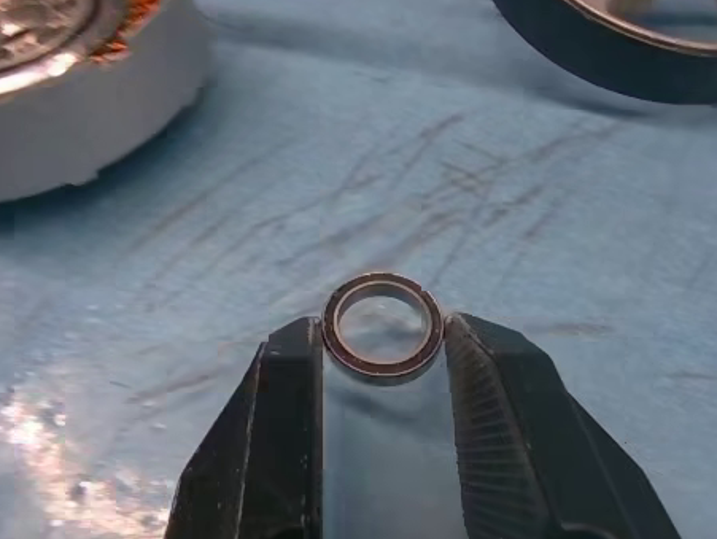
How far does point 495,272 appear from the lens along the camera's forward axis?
0.13 meters

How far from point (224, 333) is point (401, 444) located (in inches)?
1.68

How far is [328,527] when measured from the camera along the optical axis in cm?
10.5

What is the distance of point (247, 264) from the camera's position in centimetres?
13.9

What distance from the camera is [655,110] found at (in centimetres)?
16.4

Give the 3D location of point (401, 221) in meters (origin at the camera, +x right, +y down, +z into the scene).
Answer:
(0.010, -0.011, 0.145)

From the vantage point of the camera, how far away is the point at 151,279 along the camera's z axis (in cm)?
13.8

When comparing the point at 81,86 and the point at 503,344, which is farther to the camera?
the point at 81,86

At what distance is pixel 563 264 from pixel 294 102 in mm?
86

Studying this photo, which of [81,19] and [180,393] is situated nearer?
[180,393]

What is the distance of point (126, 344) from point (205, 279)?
0.072 ft

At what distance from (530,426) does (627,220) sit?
8.6 cm

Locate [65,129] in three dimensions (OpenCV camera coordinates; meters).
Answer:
(-0.066, -0.032, 0.136)

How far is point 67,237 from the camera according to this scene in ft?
0.48

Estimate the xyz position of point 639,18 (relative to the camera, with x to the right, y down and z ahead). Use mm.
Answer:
(80, -72, 183)

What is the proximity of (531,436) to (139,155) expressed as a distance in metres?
0.13

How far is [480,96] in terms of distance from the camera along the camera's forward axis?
6.73 inches

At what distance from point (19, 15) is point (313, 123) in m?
0.09

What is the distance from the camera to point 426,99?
0.17 meters

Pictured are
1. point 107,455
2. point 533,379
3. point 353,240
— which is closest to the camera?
point 533,379

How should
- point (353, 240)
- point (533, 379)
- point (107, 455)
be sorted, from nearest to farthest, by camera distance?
point (533, 379) → point (107, 455) → point (353, 240)

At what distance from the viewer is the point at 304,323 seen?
9.8 centimetres

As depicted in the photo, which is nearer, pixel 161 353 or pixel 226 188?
pixel 161 353
